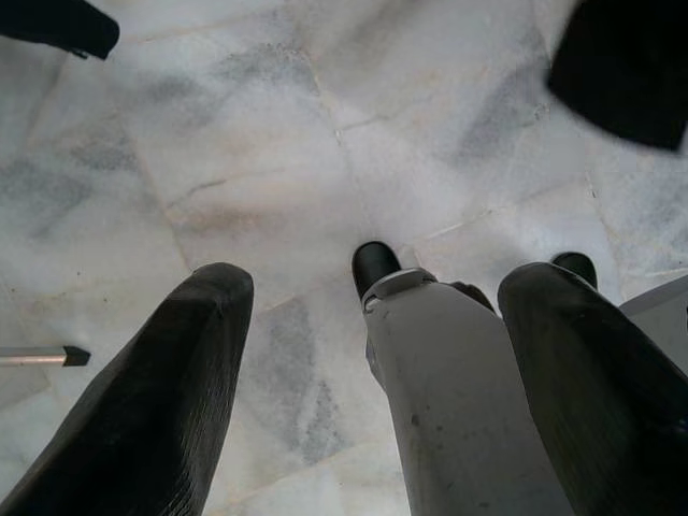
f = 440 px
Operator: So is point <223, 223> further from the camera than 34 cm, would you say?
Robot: yes
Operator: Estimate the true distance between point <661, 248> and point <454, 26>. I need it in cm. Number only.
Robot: 43.2
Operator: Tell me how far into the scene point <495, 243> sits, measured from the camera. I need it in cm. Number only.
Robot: 62.2
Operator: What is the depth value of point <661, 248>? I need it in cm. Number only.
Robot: 62.6
